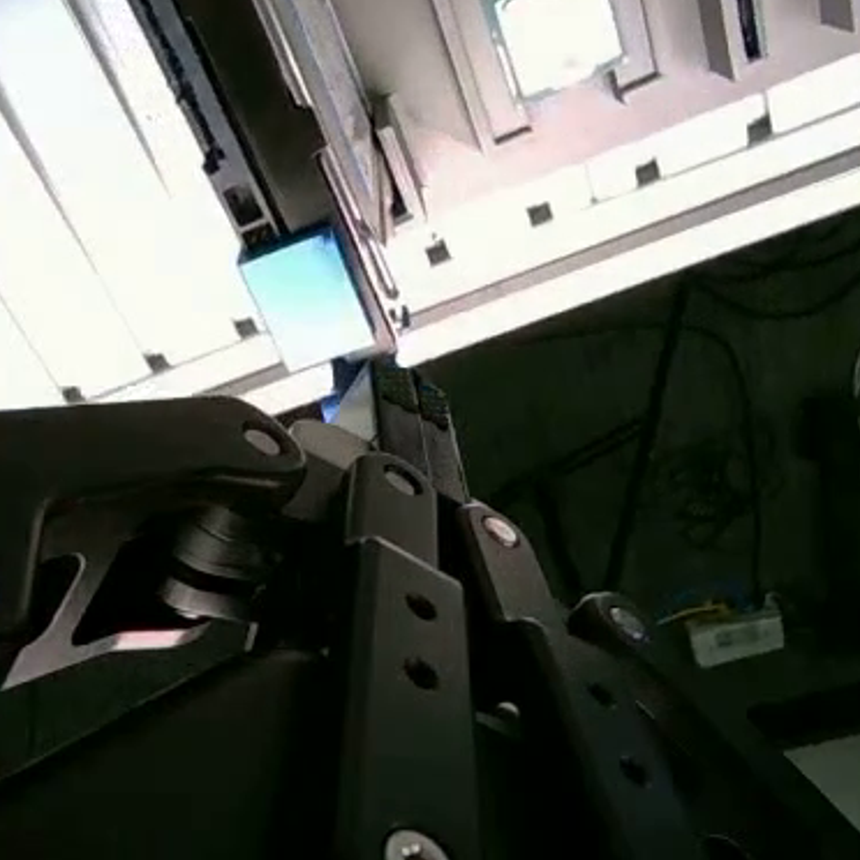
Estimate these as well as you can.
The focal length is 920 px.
Query: Would a 1 centimeter slot accommodate the disk at pixel column 306, row 294 widthwise?
Result: No
Query: Camera-wise, the pale tray at pixel column 671, row 95 or the disk at pixel column 306, row 294, which is closer?
Result: disk
Query: Camera distance of the square silver chip at pixel column 553, row 21 in cm?
Result: 28.3
Query: How far from the square silver chip at pixel column 553, row 21 is the disk at pixel column 306, row 294 in cm?
Result: 16.1
